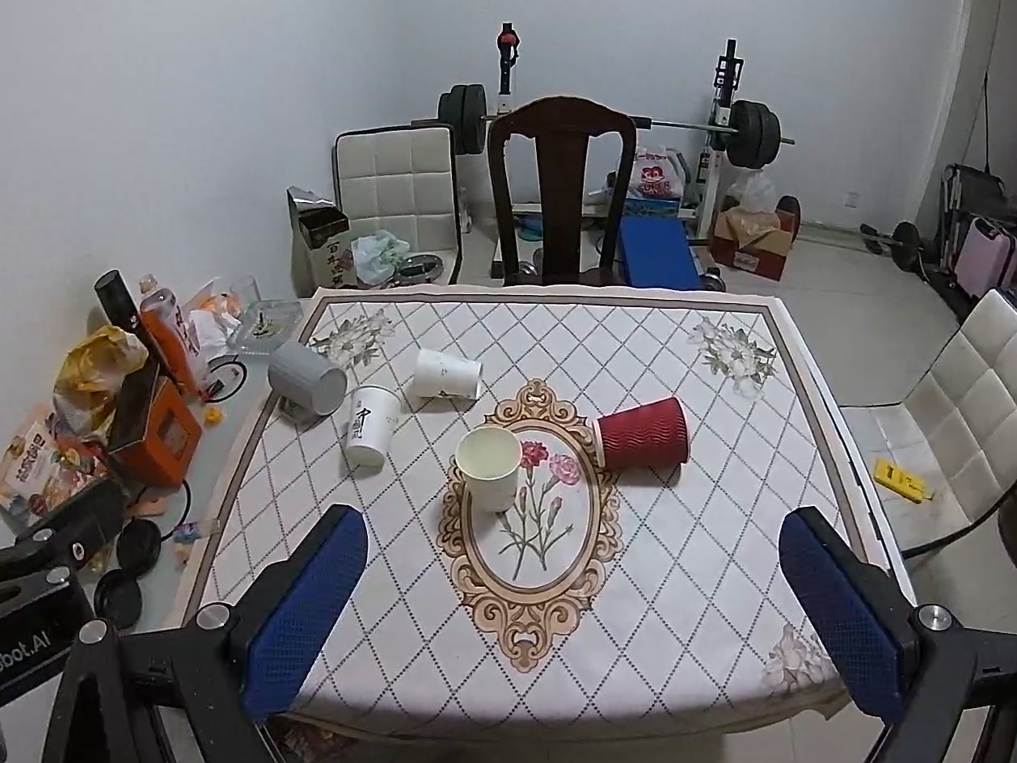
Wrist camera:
If a scanner moves across this frame left to right, which of the red ribbed cup seen at (649, 436) or the white paper cup seen at (487, 454) gets scanned earlier? -> The white paper cup.
If the image were flipped vertically, which would be further left, the white printed cup seen at (375, 418) or the red ribbed cup seen at (649, 436)? -> The white printed cup.
